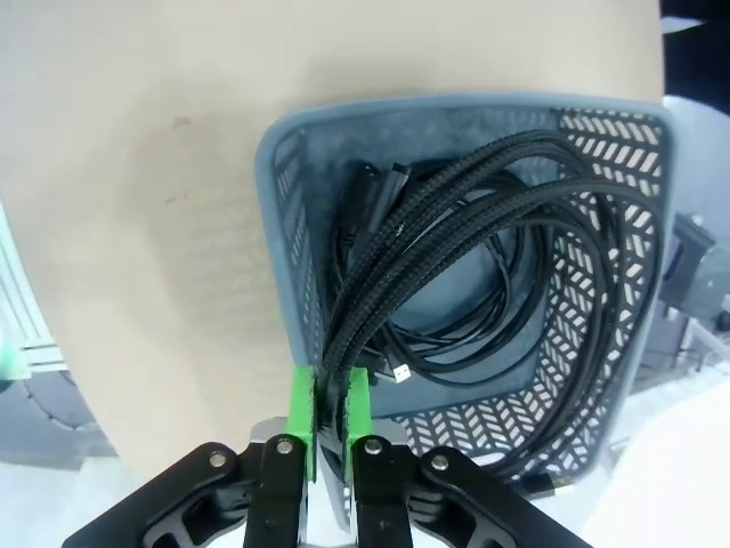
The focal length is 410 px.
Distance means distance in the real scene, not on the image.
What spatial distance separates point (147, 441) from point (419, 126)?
1.332 feet

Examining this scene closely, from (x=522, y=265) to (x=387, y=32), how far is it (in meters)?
0.213

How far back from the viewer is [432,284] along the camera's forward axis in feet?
1.095

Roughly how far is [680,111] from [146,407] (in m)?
1.782

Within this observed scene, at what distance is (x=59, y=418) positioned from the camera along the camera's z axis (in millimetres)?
1457

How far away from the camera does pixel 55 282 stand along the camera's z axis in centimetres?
29.3

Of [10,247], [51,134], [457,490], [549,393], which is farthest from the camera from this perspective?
[10,247]

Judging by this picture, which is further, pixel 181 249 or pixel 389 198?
pixel 181 249

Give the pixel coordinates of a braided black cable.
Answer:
[455,193]

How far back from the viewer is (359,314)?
125 mm

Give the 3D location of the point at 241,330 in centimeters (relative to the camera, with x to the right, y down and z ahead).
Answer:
(-10.4, 3.9, 33.6)

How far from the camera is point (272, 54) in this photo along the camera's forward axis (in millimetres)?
244

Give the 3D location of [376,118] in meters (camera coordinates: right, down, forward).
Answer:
(0.008, -0.114, 0.269)

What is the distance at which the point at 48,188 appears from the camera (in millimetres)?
258

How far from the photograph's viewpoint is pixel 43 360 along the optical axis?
48.3 centimetres

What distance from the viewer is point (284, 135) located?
155 millimetres

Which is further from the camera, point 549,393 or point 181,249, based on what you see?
point 549,393

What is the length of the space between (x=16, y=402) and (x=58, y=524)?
0.614 meters
